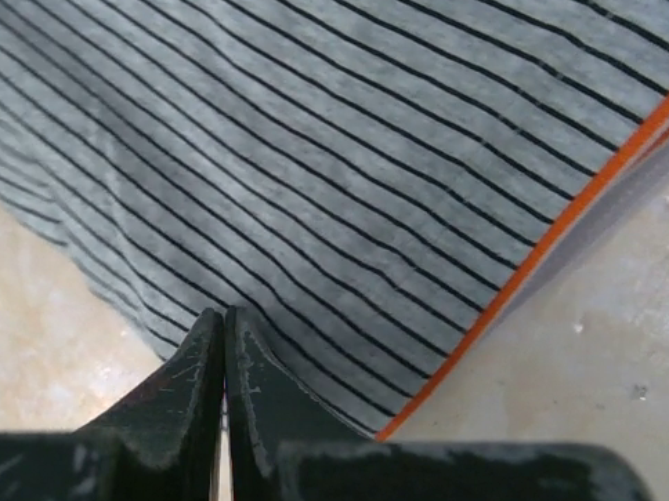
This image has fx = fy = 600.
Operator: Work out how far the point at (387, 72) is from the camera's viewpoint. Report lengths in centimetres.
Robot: roughly 13.3 cm
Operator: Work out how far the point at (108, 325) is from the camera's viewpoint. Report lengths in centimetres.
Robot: roughly 18.1 cm
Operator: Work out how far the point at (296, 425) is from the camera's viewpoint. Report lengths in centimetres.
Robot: roughly 7.9 cm
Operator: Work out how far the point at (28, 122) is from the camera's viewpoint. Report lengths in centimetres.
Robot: roughly 16.3 cm
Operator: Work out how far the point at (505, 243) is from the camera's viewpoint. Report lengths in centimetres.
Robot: roughly 13.3 cm
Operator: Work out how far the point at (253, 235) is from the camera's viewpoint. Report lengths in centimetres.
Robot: roughly 14.9 cm
